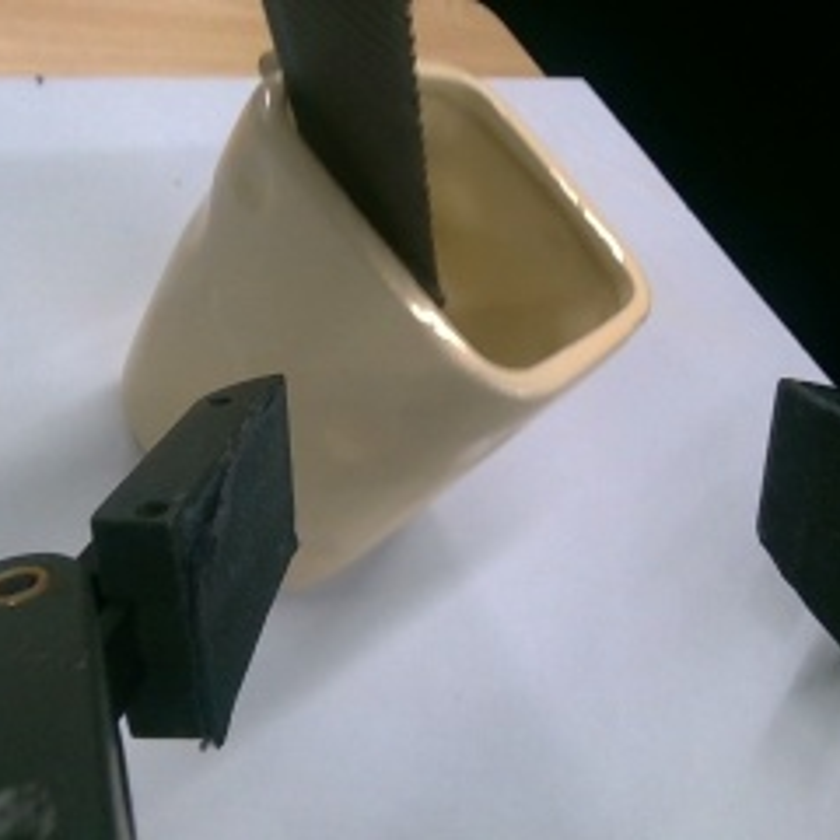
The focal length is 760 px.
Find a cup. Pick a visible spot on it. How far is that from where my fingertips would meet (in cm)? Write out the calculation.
Where the fingertips would meet: pixel (519, 433), depth ~ 11.2 cm
Cup: pixel (288, 299), depth ~ 15.0 cm
Ahead = object depth - fingertip depth = 15.0 - 11.2 = 3.8 cm
Right of the fingertips ~ -4.2 cm
Down from the fingertips ~ -2.6 cm
Straight-line distance = sqrt(ahead**2 + right**2 + down**2) = sqrt(3.8**2 + (-4.2)**2 + (-2.6)**2) = 6.2 cm
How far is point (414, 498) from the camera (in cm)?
17.3
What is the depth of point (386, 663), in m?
0.223
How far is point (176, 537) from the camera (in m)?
0.069
